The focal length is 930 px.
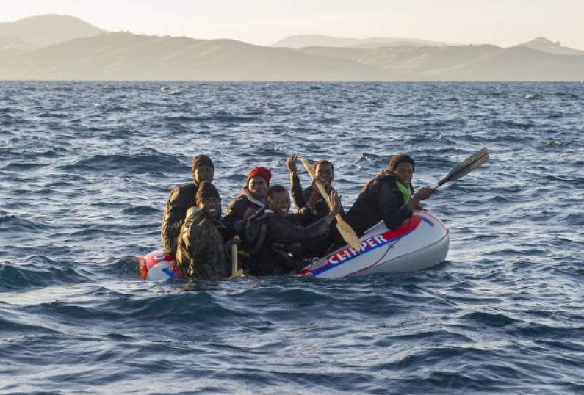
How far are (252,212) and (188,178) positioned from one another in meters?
11.6

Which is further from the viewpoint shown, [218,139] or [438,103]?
[438,103]

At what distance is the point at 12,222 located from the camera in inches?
678

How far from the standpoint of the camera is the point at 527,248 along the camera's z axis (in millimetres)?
15250

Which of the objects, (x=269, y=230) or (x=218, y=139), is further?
(x=218, y=139)

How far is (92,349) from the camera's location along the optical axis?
9396 mm

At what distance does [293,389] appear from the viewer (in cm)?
822

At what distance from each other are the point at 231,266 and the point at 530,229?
6.94 m

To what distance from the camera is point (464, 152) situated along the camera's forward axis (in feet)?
103

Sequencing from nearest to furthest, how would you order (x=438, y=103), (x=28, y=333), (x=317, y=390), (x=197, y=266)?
(x=317, y=390) < (x=28, y=333) < (x=197, y=266) < (x=438, y=103)

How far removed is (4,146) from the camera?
104 ft

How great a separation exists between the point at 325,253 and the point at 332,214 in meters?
1.72

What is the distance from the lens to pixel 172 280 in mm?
12709

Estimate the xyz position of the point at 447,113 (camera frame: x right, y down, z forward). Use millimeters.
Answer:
(9928, -5362, 58897)

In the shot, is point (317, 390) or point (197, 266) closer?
point (317, 390)

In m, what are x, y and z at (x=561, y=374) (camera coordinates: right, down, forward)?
(2.56, 1.69, 8.72)

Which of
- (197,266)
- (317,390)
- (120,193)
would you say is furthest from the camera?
(120,193)

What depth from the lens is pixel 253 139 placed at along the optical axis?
35.9 metres

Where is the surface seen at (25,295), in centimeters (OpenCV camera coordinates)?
(-340, 125, 1186)

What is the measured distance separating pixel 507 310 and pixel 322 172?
3304 mm

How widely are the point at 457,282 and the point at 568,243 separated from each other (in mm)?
3521

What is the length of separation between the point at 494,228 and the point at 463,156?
13100 mm

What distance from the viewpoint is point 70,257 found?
14408 mm
